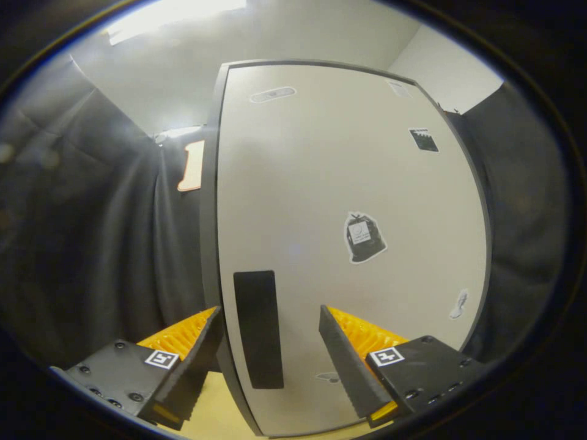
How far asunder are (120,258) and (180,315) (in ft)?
1.110

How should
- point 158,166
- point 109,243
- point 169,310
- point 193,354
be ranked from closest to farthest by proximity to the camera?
1. point 193,354
2. point 109,243
3. point 169,310
4. point 158,166

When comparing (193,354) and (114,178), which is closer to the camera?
(193,354)

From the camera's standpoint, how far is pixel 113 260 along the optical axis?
47.0cm

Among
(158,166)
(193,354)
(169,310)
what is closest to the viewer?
(193,354)

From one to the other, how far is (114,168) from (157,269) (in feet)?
1.601

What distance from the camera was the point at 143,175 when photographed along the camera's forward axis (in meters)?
0.680

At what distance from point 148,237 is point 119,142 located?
1.536 feet

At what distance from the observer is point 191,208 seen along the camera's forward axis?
0.705 meters

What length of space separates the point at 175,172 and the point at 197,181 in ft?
0.540

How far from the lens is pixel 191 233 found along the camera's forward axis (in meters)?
0.681

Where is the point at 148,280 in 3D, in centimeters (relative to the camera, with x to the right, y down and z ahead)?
(-55.6, 26.8, 59.4)

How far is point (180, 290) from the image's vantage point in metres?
0.616

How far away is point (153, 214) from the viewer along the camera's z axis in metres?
0.711

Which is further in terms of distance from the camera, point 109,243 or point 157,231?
point 157,231

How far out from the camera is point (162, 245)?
2.173 ft

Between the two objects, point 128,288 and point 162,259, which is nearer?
point 128,288

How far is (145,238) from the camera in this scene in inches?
25.35

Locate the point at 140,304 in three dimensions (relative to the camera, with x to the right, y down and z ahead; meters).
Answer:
(-0.565, 0.358, 0.519)

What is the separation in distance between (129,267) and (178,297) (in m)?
0.231

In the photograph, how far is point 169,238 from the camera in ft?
2.197

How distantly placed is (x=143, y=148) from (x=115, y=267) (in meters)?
0.597

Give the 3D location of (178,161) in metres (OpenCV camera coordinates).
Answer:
(-0.519, -0.320, 0.777)
